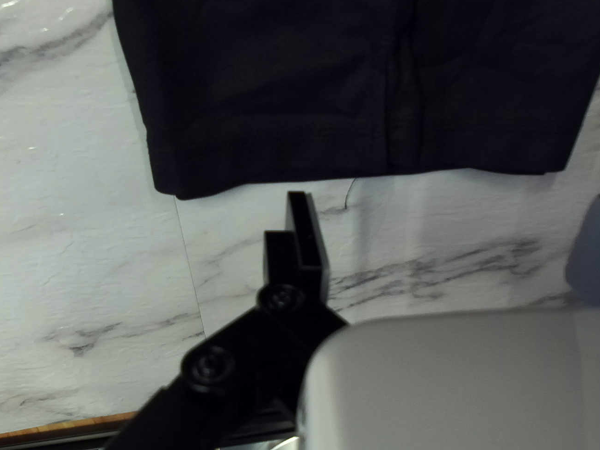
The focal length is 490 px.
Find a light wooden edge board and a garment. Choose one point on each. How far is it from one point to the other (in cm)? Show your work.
Light wooden edge board: at (108, 422), depth ≈ 34.2 cm
Garment: at (333, 63), depth ≈ 20.9 cm
Difference in the image plane ≈ 25.2 cm
Depth difference = 34.2 - 20.9 = 13.3 cm
Straight-line distance = √(difference in the image plane² + depth difference²) = √(25.2² + 13.3²) = 28.5 cm
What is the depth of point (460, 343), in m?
0.074
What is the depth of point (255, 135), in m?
0.225
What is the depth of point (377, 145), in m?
0.224
